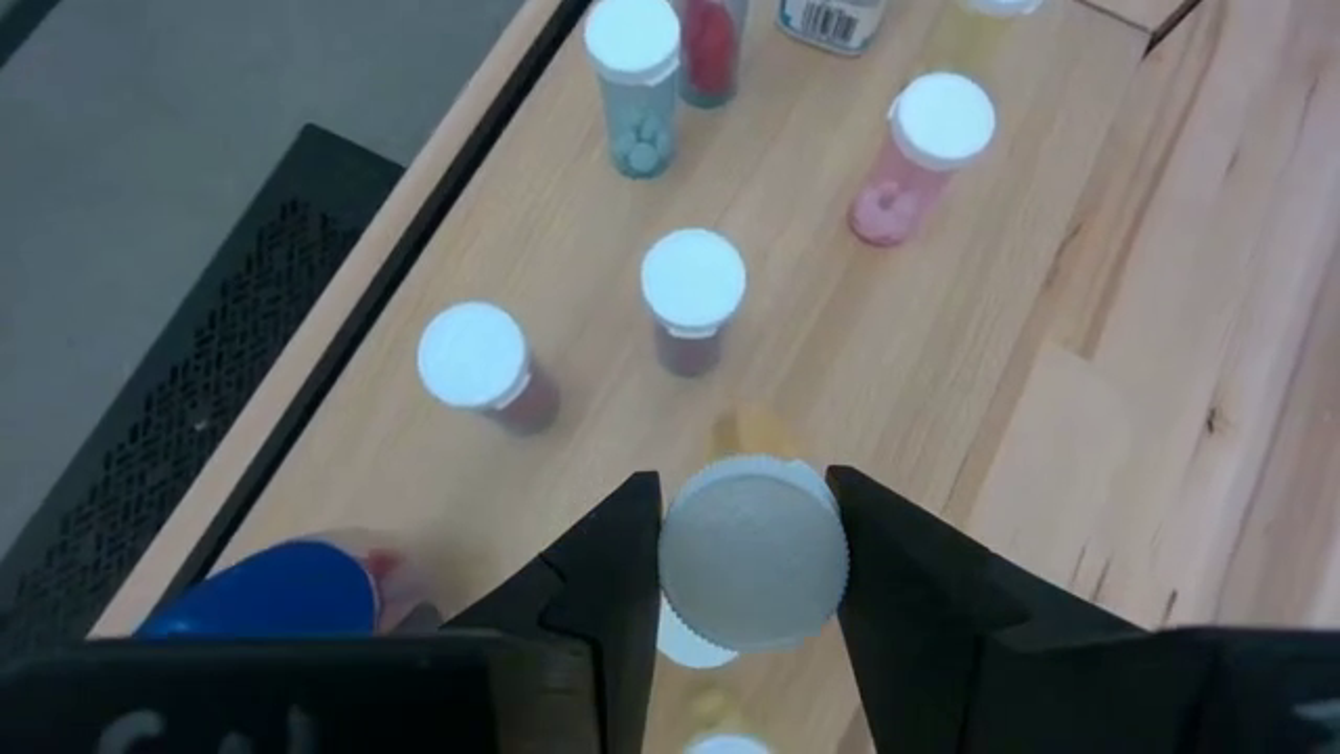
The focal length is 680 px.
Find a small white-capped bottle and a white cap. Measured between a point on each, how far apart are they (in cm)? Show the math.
Small white-capped bottle: pixel (482, 375), depth ≈ 16.2 cm
White cap: pixel (943, 114), depth ≈ 18.0 cm
Offset across the image ≈ 13.7 cm
Depth offset = 18.0 − 16.2 = 1.8 cm
Total distance = √(offset across the image² + depth offset²) = √(13.7² + 1.8²) = 13.8 cm
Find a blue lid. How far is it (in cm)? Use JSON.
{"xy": [296, 593], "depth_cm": 13.5}
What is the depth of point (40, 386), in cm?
108.8
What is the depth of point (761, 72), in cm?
25.3
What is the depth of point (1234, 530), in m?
0.262
